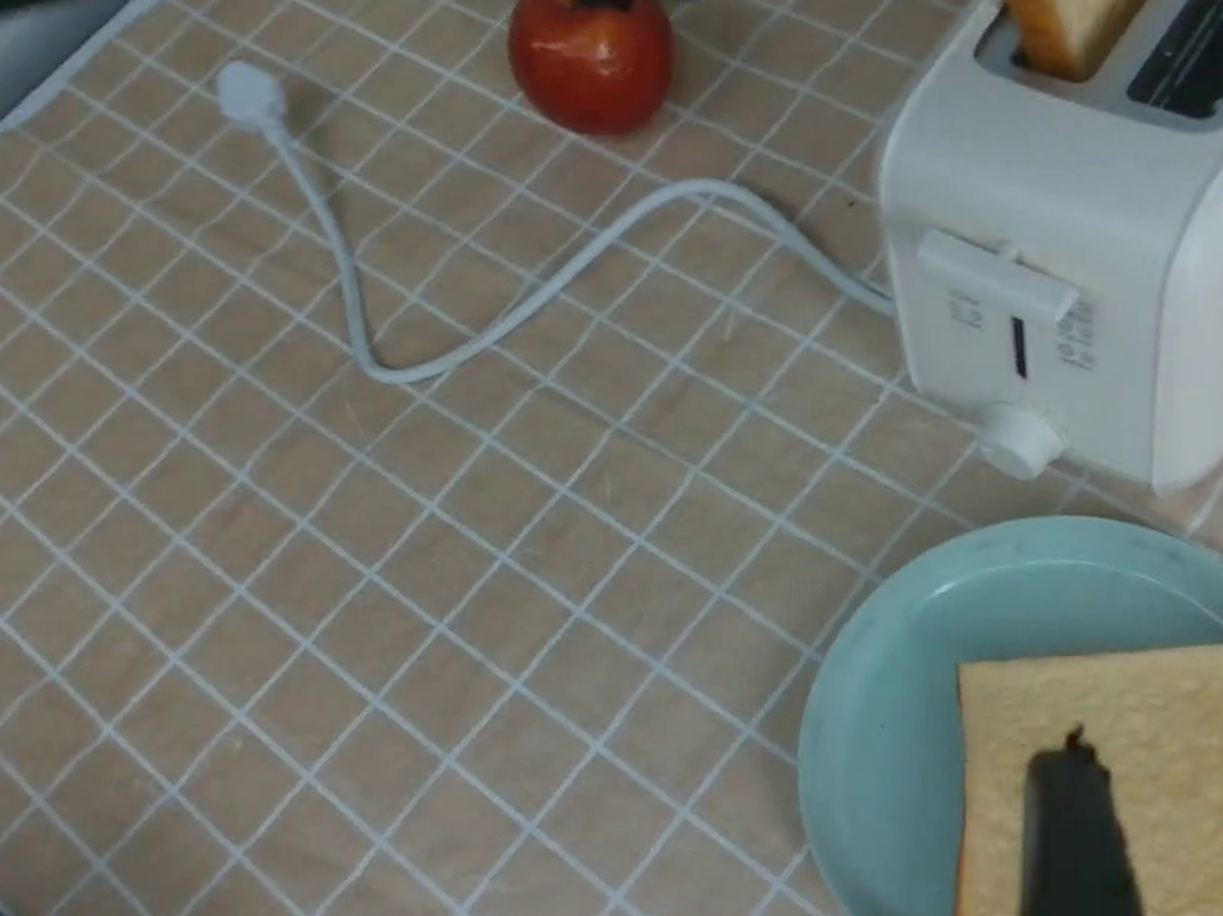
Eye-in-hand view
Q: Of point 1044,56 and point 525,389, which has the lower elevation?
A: point 525,389
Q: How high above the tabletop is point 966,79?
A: 17.0 cm
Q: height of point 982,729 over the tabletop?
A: 2.7 cm
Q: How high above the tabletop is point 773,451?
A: 0.0 cm
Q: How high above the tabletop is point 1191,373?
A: 10.5 cm
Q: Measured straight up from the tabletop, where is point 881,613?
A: 1.7 cm
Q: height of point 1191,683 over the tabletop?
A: 2.9 cm
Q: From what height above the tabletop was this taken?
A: 50.6 cm
